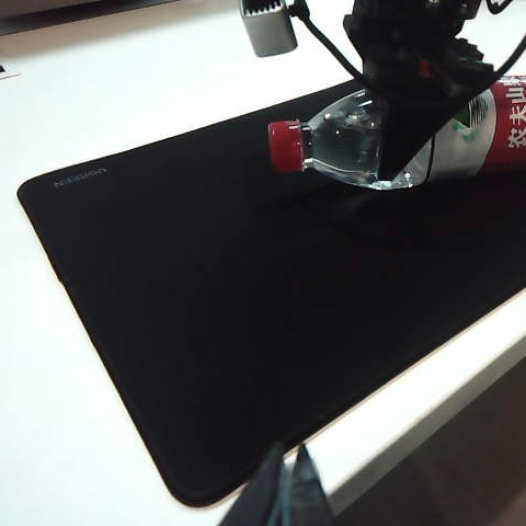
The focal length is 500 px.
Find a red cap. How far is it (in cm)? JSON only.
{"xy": [284, 132], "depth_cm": 30.5}
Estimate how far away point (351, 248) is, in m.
0.295
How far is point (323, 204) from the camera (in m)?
0.330
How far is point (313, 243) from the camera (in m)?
0.299
